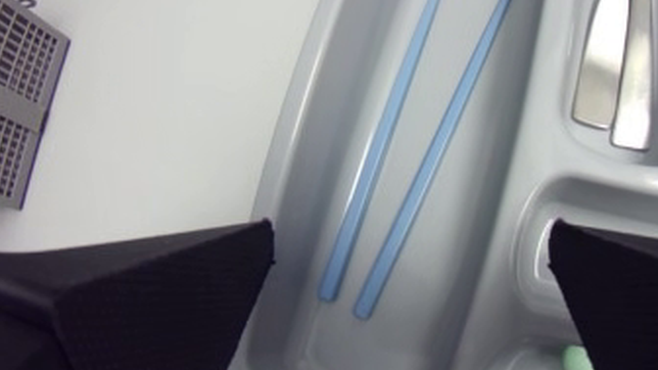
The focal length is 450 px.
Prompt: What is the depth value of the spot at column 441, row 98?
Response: 185 millimeters

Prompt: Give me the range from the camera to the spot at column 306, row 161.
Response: 166 millimeters

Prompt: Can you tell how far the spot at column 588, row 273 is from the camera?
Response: 77 millimeters

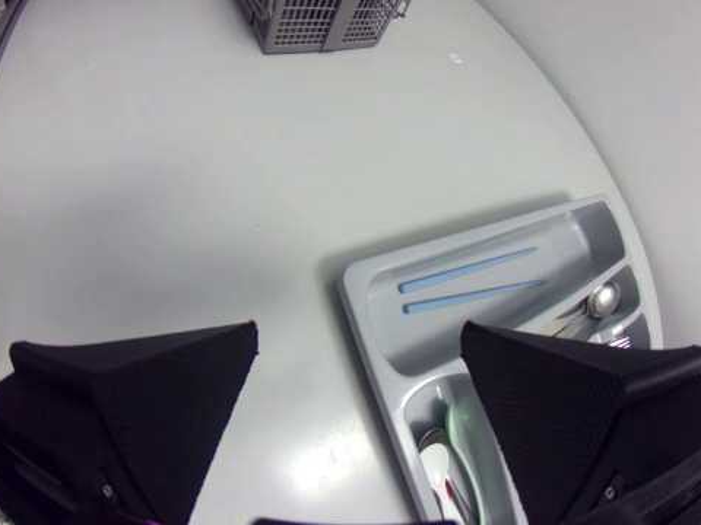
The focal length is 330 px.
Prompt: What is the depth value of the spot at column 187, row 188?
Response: 224 millimeters

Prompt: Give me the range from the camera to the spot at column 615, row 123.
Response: 428 millimeters

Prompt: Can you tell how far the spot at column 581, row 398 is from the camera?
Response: 46 millimeters

